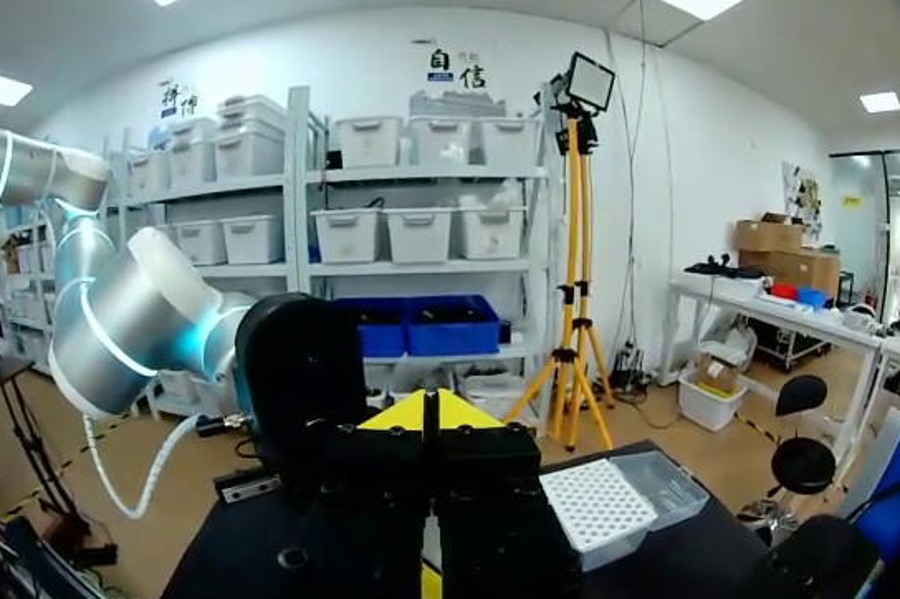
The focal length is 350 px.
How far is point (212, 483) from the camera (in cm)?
115.6
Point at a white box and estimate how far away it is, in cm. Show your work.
Pixel: (417, 232)
Opposite edges: (389, 234), (449, 234)
Size in pixels = 449 - 389 = 60 px
Actual size ≈ 24.8 cm
Depth = focal length × actual size / size in pixels = 350 × 24.8 / 60 = 144.7 cm
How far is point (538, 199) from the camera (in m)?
1.889
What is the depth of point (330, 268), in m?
1.491
